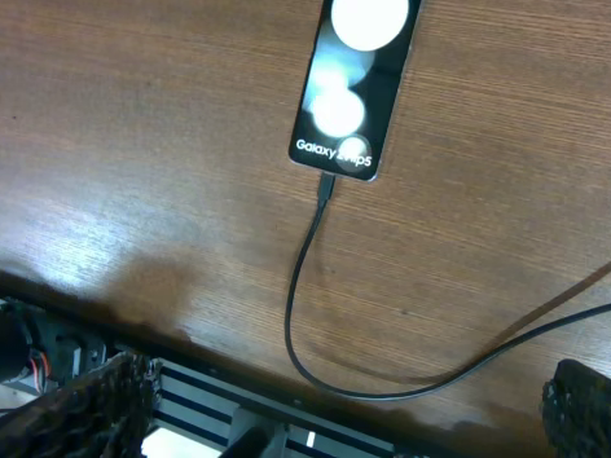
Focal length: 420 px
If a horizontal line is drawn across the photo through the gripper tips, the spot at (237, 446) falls below it.
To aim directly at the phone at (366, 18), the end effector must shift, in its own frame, up.
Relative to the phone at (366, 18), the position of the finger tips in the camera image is lower.
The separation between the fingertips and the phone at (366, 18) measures 27.0 centimeters.
